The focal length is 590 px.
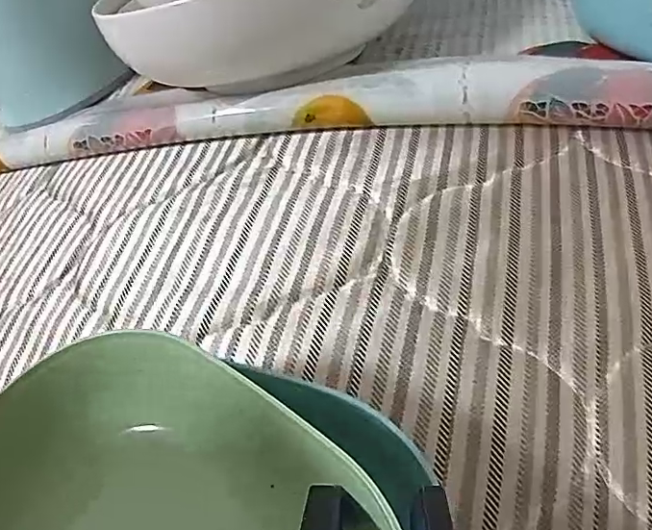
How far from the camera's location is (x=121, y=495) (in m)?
0.153

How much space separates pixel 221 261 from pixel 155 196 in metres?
0.071

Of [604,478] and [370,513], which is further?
[604,478]

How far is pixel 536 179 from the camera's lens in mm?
232

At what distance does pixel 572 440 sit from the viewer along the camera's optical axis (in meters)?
0.156

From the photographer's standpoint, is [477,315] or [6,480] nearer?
[6,480]

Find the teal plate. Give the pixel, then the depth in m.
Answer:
[365, 430], 0.130 m

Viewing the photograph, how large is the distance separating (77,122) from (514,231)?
25.7 centimetres

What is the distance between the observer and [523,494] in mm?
149

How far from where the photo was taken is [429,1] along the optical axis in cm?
37.4

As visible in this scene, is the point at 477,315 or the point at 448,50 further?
the point at 448,50

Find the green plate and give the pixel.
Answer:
(135, 517)

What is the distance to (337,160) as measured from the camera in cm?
27.1

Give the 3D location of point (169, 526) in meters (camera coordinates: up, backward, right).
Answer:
(-0.069, -0.145, -0.044)

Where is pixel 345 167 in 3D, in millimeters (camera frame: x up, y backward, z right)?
(44, -266, 8)

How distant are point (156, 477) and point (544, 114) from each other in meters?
0.212

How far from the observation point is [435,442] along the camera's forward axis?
16.7cm

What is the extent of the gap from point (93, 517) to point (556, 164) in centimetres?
21.9

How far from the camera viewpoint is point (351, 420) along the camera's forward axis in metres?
0.133
